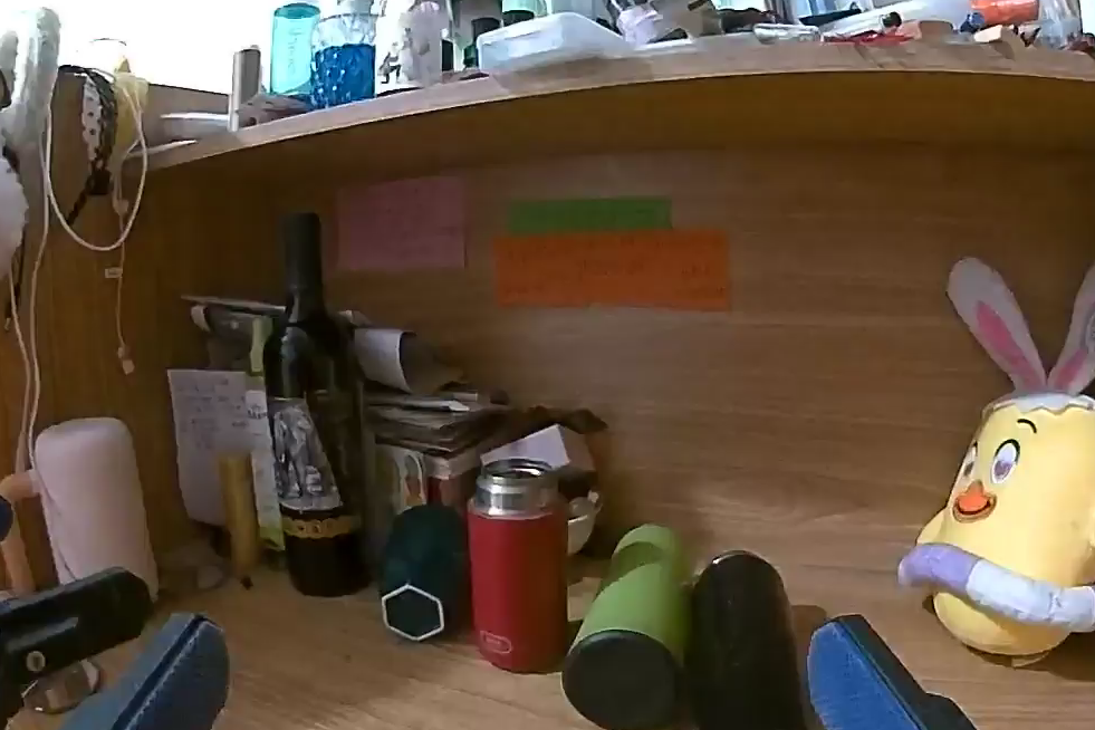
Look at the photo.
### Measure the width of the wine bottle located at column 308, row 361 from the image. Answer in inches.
2.7

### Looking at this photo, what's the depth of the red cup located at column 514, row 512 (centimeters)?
40.0

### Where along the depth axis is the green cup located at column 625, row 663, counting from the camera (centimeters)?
34.5

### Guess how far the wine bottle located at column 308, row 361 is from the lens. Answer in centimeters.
48.6

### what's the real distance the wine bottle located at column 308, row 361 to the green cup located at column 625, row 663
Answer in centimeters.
30.6

